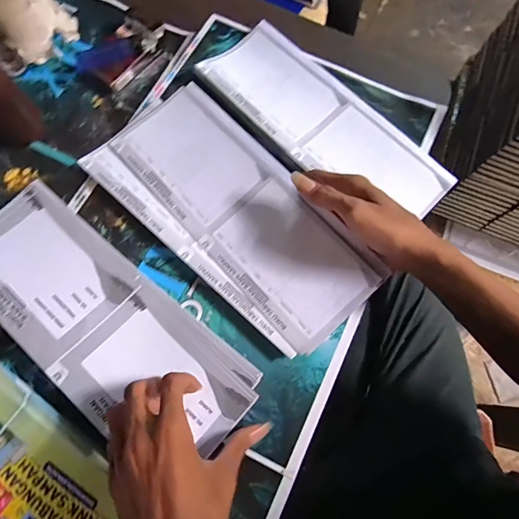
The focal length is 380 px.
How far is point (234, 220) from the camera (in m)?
0.385
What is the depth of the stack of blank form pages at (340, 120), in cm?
44.4
